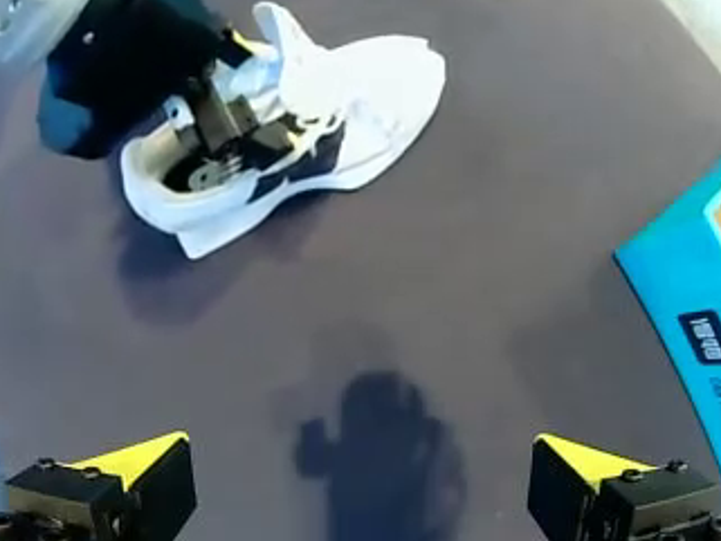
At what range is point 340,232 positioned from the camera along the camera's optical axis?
1.338ft

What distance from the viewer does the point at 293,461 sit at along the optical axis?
1.226ft

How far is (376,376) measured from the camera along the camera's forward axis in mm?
387

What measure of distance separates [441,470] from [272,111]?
12.33 inches

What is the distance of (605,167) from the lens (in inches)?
16.68

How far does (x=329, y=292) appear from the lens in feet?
1.309

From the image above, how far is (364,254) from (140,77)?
0.828 feet

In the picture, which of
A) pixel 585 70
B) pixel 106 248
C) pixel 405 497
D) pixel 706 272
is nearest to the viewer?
pixel 706 272

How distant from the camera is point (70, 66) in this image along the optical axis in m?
0.160

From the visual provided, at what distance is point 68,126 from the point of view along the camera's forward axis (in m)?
0.203

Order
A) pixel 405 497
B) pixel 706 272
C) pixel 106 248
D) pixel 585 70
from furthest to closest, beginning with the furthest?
pixel 585 70 → pixel 106 248 → pixel 405 497 → pixel 706 272

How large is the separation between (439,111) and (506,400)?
27.4 centimetres

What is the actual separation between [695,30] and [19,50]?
217.3 cm

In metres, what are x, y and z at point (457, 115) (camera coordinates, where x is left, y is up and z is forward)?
(-0.092, 0.149, 0.429)

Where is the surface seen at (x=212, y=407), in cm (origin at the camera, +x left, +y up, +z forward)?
(12.7, -11.8, 38.0)

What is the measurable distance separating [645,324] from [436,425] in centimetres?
22.7

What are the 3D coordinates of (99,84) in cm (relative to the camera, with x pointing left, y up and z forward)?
(11.6, 8.3, 17.6)

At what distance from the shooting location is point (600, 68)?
17.51 inches

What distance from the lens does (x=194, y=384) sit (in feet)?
1.257

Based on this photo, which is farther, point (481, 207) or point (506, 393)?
point (481, 207)

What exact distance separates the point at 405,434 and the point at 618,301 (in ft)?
0.769

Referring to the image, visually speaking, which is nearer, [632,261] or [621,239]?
[632,261]

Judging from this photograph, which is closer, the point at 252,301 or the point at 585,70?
the point at 252,301
